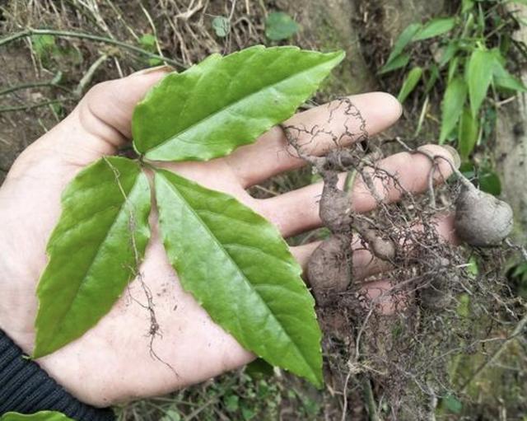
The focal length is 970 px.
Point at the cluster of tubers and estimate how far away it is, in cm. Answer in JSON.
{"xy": [343, 222], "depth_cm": 40.5}
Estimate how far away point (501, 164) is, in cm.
55.1
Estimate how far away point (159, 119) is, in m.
0.383
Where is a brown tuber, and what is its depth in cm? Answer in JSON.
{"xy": [330, 268], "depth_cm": 40.7}
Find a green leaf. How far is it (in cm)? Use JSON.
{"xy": [240, 273], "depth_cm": 38.9}
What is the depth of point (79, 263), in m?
0.381
